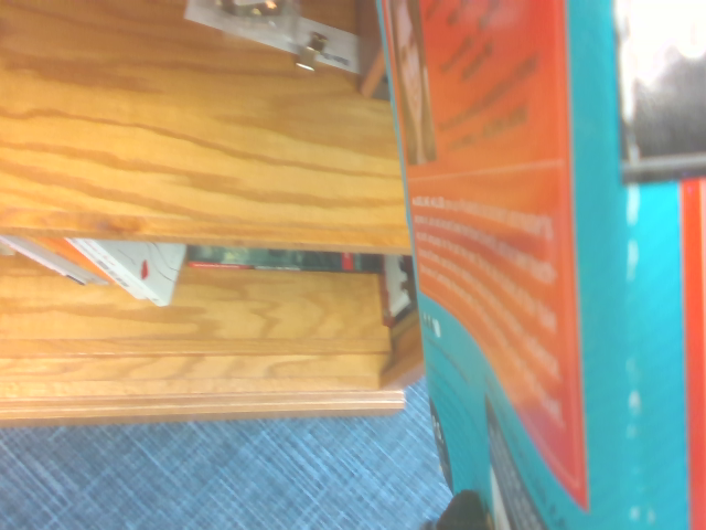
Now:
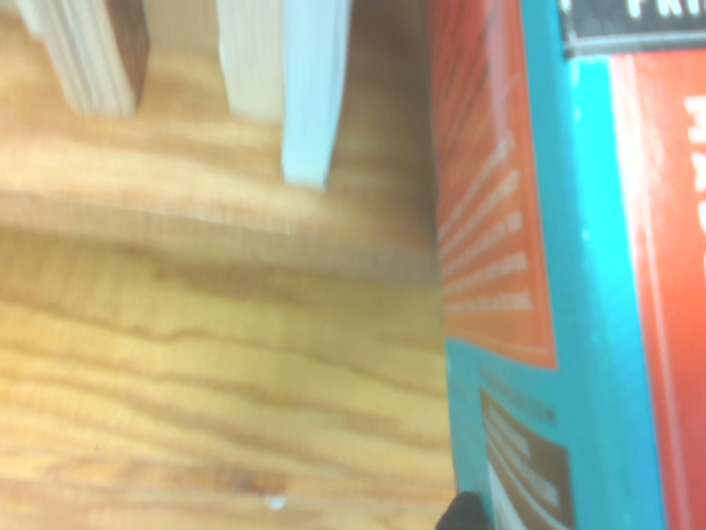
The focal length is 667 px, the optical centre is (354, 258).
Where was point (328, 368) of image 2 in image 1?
[173, 139]
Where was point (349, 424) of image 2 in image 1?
[193, 182]
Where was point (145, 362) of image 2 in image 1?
[6, 132]
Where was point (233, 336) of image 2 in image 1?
[85, 112]
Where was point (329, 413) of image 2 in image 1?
[175, 174]
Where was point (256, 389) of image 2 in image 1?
[109, 154]
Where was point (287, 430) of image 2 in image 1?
[139, 185]
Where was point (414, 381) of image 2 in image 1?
[249, 151]
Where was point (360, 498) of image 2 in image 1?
[204, 236]
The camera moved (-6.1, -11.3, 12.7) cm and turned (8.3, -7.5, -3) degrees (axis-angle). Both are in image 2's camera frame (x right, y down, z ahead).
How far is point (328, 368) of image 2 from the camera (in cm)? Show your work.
Match in image 1: (173, 139)
Lens distortion: small
With the camera's turn undone = (173, 139) rotated by (-8.3, 7.5, 3) degrees = (270, 232)
Shift in y = 232 − 368 = -136 px
Pixels from centre = 232 − 258 = -26 px
Depth = (focal length × move down − pixels from centre × move ahead) / shift = (667 × (-11.3) − (-26) × 12.7) / (-136) = (-7537.1 − (-330.2)) / (-136) = -7206.9 / (-136) = 53.0 cm
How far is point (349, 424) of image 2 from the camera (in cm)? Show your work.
Match in image 1: (193, 182)
Lens distortion: small
With the camera's turn undone = (193, 182) rotated by (-8.3, 7.5, 3) degrees = (285, 274)
Shift in y = 274 − 424 = -150 px
Pixels from centre = 274 − 258 = 16 px
Depth = (focal length × move down − pixels from centre × move ahead) / shift = (667 × (-11.3) − 16 × 12.7) / (-150) = (-7537.1 − 203.2) / (-150) = -7740.3 / (-150) = 51.6 cm
